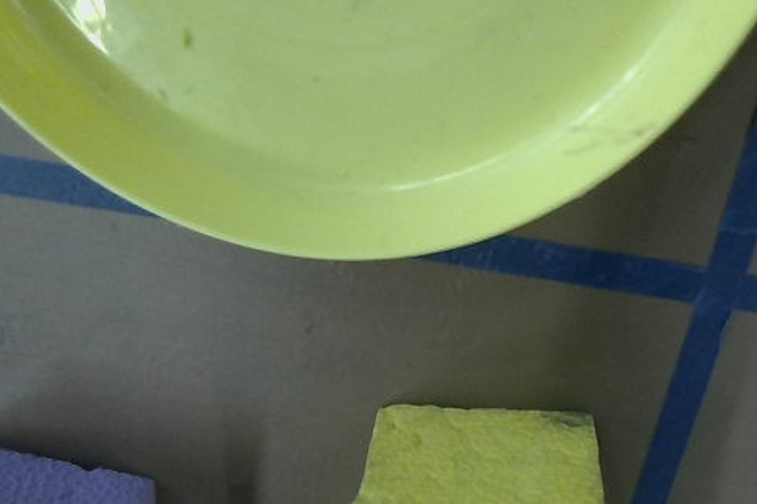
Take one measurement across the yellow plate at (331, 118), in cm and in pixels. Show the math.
Actual size: about 13.8 cm
Opposite edges: (14, 118), (675, 118)
Apparent size = 675 - 14 = 661 px
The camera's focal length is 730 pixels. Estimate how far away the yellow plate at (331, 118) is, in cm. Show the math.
Depth = focal length * actual size / apparent size = 730 * 13.8 / 661 = 15.2 cm
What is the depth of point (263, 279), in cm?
19.0
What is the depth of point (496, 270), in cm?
18.6
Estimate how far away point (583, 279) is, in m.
0.19
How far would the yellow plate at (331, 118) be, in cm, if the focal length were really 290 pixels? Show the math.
Depth = focal length * actual size / apparent size = 290 * 13.8 / 661 = 6.1 cm
